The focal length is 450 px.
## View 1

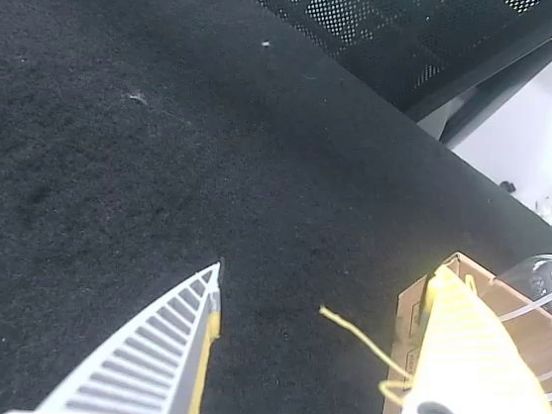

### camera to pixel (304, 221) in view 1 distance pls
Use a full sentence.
The distance from the camera to pixel (304, 221) in view 1 comes out to 27.9 cm.

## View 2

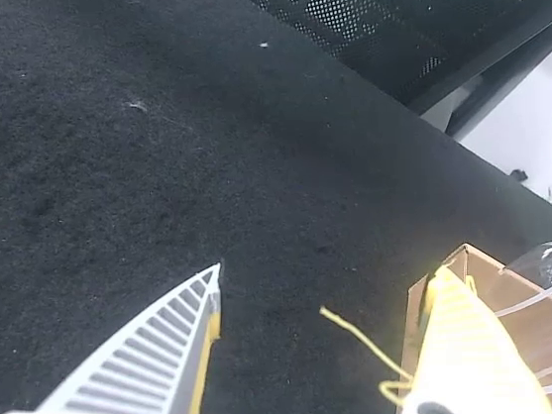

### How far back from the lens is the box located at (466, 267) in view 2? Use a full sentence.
Along the camera's viewing axis, the box located at (466, 267) in view 2 is 24.2 cm out.

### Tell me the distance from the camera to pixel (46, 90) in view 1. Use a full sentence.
Looking through the camera, pixel (46, 90) in view 1 is about 24.3 cm away.

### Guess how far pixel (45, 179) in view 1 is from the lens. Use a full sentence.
The range from the camera to pixel (45, 179) in view 1 is 21.4 cm.

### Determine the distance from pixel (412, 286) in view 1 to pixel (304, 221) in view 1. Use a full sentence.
Measured point to point, pixel (412, 286) in view 1 and pixel (304, 221) in view 1 are 7.8 cm apart.

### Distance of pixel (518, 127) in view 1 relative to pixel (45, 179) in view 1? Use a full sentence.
The actual distance between pixel (45, 179) in view 1 and pixel (518, 127) in view 1 is close to 176.7 cm.

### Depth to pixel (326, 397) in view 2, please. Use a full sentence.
Pixel (326, 397) in view 2 appears at a camera distance of 21.4 cm.

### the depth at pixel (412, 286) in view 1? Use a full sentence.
Pixel (412, 286) in view 1 has a depth from the camera of 27.9 cm.

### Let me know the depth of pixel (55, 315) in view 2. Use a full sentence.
The distance from the camera to pixel (55, 315) in view 2 comes out to 18.5 cm.

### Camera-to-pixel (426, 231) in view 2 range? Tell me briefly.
Pixel (426, 231) in view 2 is at a depth of 32.1 cm.

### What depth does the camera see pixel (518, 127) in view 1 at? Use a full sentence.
The photo places pixel (518, 127) in view 1 at a depth of 164.9 cm.

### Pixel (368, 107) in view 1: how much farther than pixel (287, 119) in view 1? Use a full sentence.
Seen from the camera, pixel (368, 107) in view 1 lies further off than pixel (287, 119) in view 1 by about 6.5 cm.

